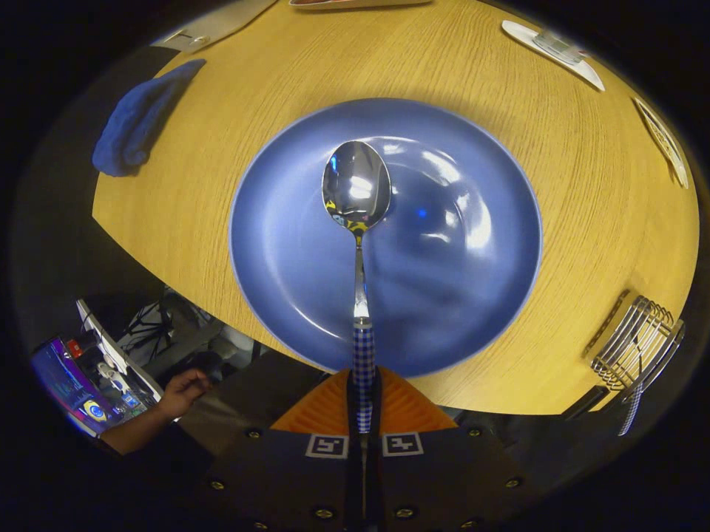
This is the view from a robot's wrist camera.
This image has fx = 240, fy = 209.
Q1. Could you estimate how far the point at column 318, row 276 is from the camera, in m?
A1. 0.171 metres

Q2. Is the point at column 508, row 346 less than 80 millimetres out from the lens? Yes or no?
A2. no

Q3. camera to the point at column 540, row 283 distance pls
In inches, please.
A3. 5.7 inches

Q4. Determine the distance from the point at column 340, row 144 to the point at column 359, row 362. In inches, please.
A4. 5.8 inches

